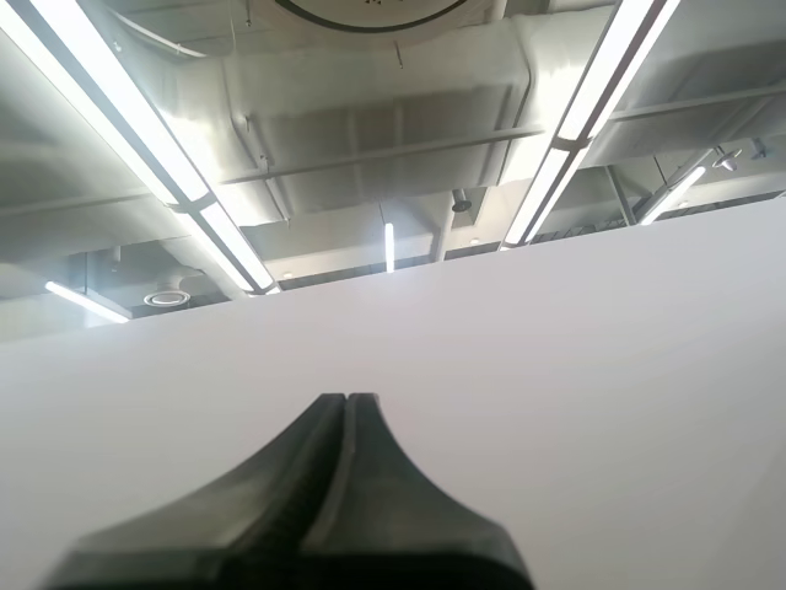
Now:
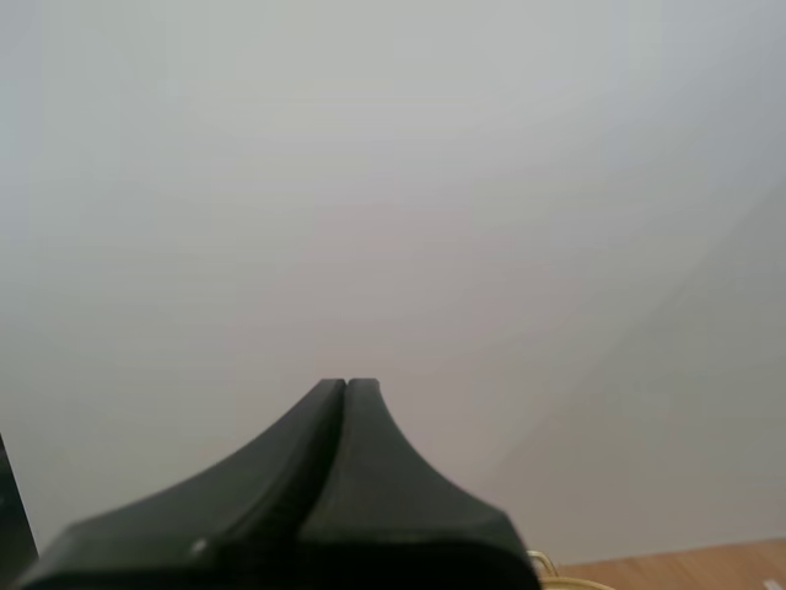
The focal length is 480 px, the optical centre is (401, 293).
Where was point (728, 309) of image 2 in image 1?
out of view
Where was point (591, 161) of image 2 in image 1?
[575, 505]
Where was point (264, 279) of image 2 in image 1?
out of view
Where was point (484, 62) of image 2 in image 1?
[479, 426]
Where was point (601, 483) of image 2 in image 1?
out of view
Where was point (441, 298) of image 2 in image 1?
out of view
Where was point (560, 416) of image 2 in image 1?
out of view
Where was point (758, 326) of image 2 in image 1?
out of view
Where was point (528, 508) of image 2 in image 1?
out of view
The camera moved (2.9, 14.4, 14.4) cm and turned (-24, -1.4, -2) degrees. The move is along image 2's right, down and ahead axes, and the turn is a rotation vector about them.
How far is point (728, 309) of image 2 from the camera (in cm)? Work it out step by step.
Match in image 1: out of view, so can't triangulate
Estimated depth ≈ 50.1 cm
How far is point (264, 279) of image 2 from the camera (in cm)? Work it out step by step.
Match in image 1: out of view, so can't triangulate
Estimated depth ≈ 50.5 cm
